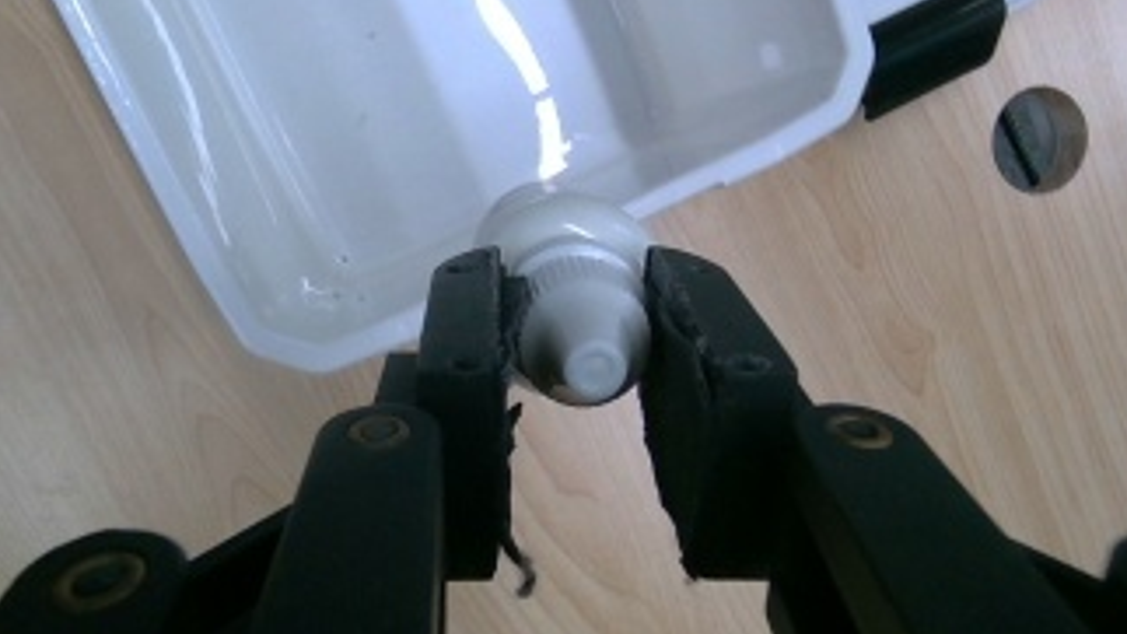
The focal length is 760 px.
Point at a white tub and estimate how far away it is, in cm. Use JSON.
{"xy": [351, 47], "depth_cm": 29.7}
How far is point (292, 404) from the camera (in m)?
0.307
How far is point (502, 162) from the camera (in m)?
0.309
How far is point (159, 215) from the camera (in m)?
0.293
